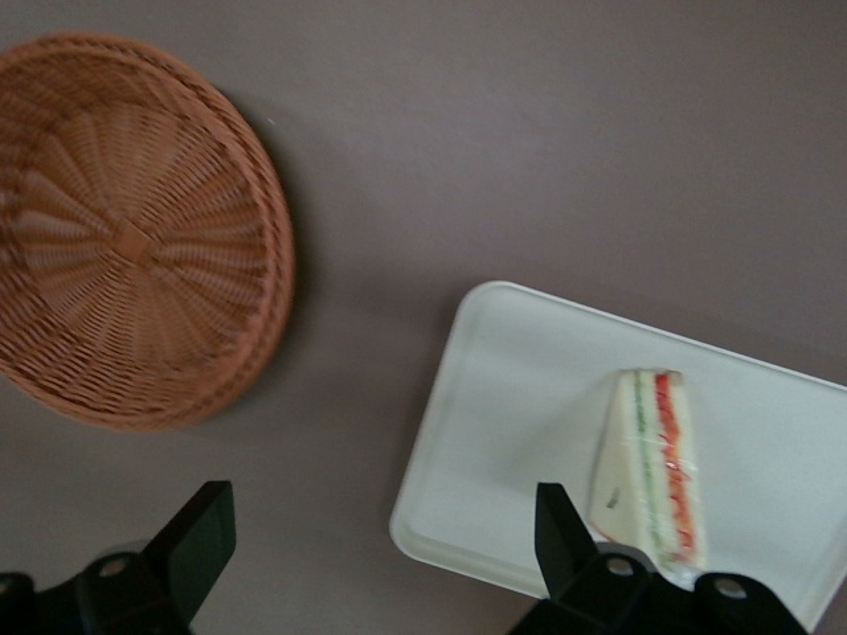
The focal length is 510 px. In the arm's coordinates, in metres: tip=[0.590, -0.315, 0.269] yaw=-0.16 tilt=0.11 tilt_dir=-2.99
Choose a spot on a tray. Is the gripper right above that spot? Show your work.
Tray: at (522, 390)
Where the gripper would land: (443, 324)
Error right in the image ≈ 0.066 m
Error up in the image ≈ -0.056 m
Image right, in the arm's axes = (cos(yaw), sin(yaw)) = (cos(-0.16), sin(-0.16)) = (0.987, -0.159)
Image up, in the arm's axes = (-sin(yaw), cos(yaw)) = (0.159, 0.987)
Move = error right · image right + error up · image up = 0.066 · (0.987, -0.159) + (-0.056) · (0.159, 0.987) = (0.056, -0.066) m
Goal = tip + move = (0.590, -0.315) + (0.056, -0.066) = (0.646, -0.381) m
Length of the move = √(0.056² + (-0.066)²) = 0.087 m
Lined up (within 0.02 m)? 0.087 ≥ 0.02, so no
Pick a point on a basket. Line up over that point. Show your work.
Basket: at (148, 245)
Where the gripper would land: (443, 324)
Error right in the image ≈ -0.240 m
Error up in the image ≈ 0.067 m
Image right, in the arm's axes = (cos(yaw), sin(yaw)) = (cos(-0.16), sin(-0.16)) = (0.987, -0.159)
Image up, in the arm's axes = (-sin(yaw), cos(yaw)) = (0.159, 0.987)
Move = error right · image right + error up · image up = -0.240 · (0.987, -0.159) + 0.067 · (0.159, 0.987) = (-0.226, 0.104) m
Goal = tip + move = (0.590, -0.315) + (-0.226, 0.104) = (0.364, -0.211) m
Length of the move = √((-0.226)² + 0.104²) = 0.249 m
Lined up before the move (within 0.02 m)? 0.249 ≥ 0.02, so no
